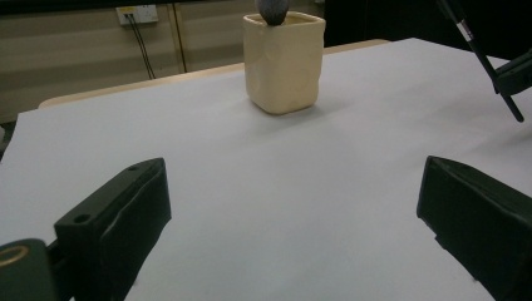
the cup measured width (centimeters): 9.4
Euclidean distance the stick located at (483, 59) to the cup located at (285, 64) (centimeters): 19.1
